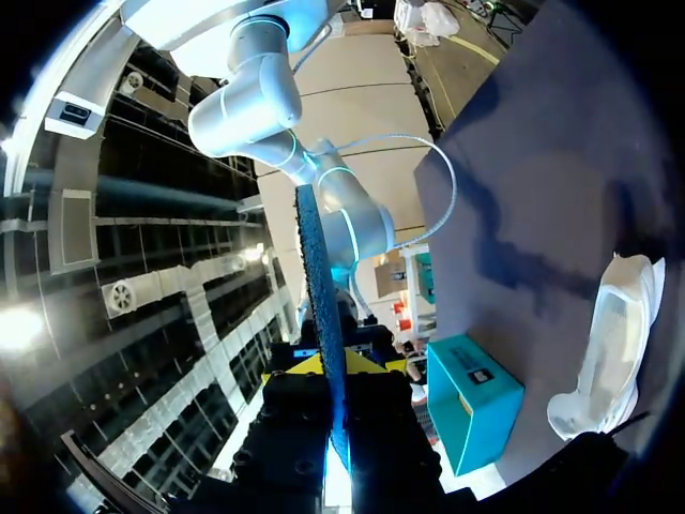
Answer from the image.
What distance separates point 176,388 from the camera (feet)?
Approx. 9.9 feet
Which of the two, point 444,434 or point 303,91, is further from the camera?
Point 303,91
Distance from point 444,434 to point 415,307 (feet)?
Approx. 4.3 feet
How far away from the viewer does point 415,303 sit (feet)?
Approx. 5.8 feet
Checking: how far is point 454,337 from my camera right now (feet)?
Approx. 2.2 feet
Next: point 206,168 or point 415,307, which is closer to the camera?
Point 415,307
